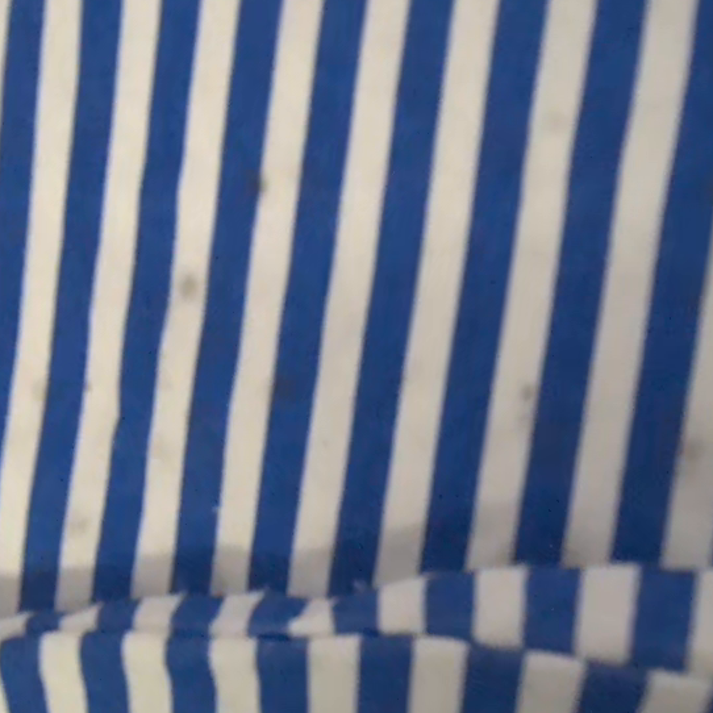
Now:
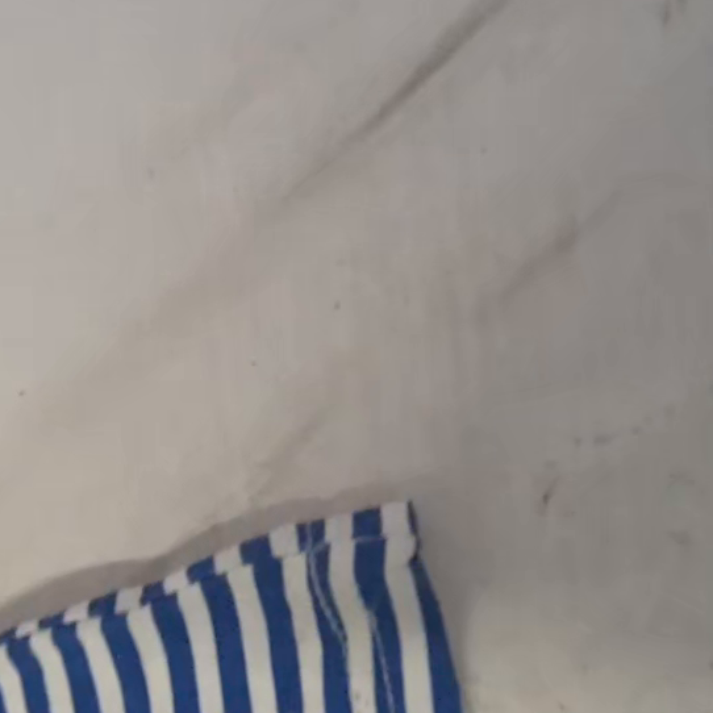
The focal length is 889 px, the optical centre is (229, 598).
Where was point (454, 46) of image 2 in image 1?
out of view
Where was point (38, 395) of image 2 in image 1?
out of view
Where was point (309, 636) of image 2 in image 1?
out of view
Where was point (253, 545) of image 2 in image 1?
out of view
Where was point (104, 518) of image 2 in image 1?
out of view
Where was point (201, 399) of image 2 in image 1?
out of view
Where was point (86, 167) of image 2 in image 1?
out of view
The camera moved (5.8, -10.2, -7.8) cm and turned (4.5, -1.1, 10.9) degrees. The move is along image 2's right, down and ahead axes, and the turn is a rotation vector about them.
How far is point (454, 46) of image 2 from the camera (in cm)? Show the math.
Match in image 1: out of view, so can't triangulate
Depth ≈ 14.2 cm
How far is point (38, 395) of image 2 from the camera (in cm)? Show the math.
Match in image 1: out of view, so can't triangulate
Depth ≈ 16.3 cm
